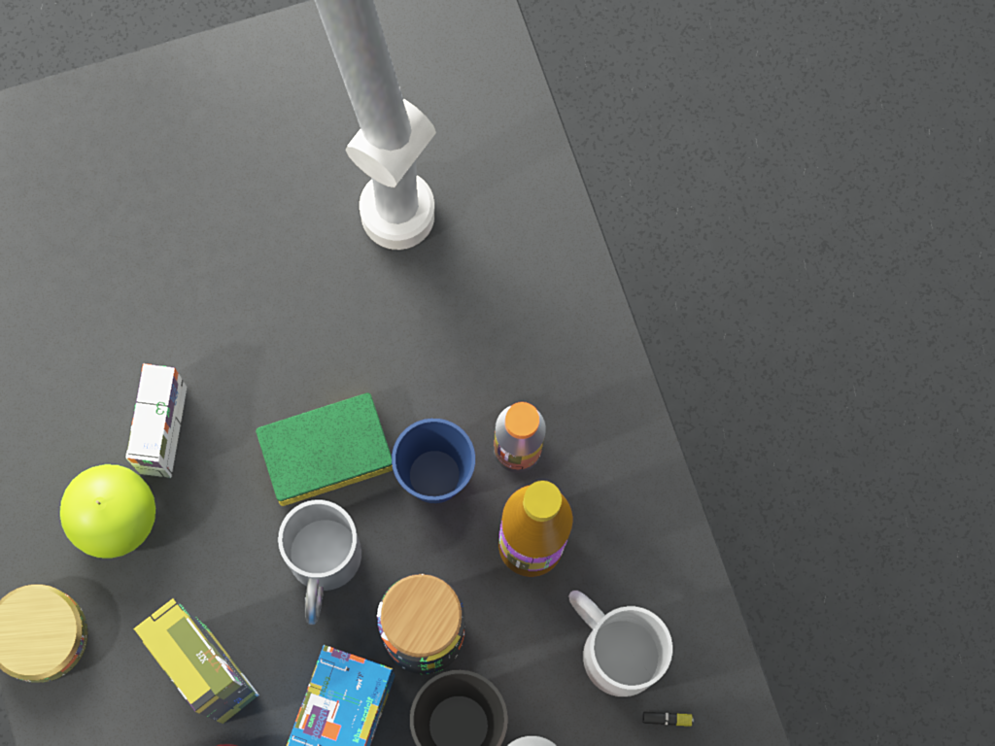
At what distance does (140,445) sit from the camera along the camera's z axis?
155.6cm

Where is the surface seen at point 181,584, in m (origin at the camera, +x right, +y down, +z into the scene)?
(-0.290, 0.194, 1.599)

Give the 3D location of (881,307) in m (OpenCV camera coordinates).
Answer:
(0.516, -0.088, 2.339)

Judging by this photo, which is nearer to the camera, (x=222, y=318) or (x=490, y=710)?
(x=490, y=710)

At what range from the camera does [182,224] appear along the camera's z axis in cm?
168.6

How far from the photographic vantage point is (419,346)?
1.66 m

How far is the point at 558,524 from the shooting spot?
1.45 m

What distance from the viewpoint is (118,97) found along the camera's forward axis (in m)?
1.72

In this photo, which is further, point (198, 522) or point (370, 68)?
point (198, 522)

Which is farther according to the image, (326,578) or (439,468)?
(439,468)

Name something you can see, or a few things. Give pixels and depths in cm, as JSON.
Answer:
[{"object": "mug", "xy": [623, 647], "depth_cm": 158.9}, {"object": "cup", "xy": [433, 459], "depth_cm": 162.9}]

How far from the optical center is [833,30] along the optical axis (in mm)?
2440

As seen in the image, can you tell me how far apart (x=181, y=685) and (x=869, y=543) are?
1127mm

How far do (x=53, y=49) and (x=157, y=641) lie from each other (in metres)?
1.24

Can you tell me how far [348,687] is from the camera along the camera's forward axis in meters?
1.51

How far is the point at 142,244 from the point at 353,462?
305mm

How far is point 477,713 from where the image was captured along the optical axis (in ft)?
5.16

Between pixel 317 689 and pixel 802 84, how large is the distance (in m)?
1.27
